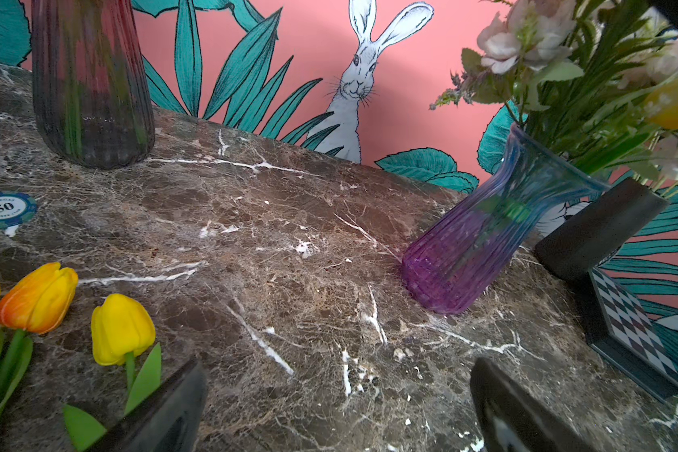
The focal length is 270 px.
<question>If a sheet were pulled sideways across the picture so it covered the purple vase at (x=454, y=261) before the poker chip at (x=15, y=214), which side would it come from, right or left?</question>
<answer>right</answer>
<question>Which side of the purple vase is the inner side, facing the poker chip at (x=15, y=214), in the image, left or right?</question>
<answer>left</answer>
